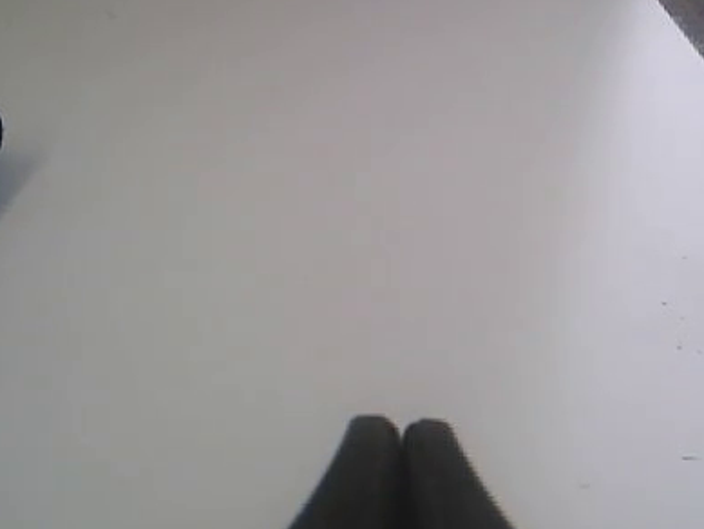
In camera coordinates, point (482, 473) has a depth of 31 centimeters.
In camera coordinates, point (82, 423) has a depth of 33 centimeters.
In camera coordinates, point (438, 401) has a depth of 34 centimeters.
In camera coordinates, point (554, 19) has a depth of 64 centimeters.
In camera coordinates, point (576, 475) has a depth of 31 centimeters.
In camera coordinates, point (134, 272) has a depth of 40 centimeters.
